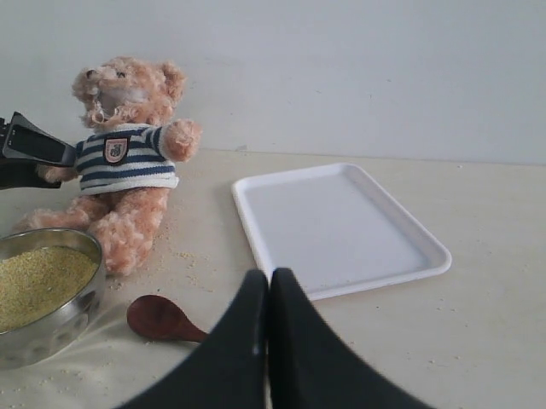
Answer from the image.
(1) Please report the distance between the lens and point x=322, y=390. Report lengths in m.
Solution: About 0.064 meters
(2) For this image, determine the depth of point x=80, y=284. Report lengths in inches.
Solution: About 14.9 inches
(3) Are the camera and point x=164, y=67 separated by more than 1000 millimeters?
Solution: Nope
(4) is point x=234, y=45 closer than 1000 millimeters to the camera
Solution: Yep
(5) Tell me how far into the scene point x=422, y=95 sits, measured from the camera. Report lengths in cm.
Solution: About 61.4 centimeters
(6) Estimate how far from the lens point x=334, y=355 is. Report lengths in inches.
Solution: About 3.0 inches
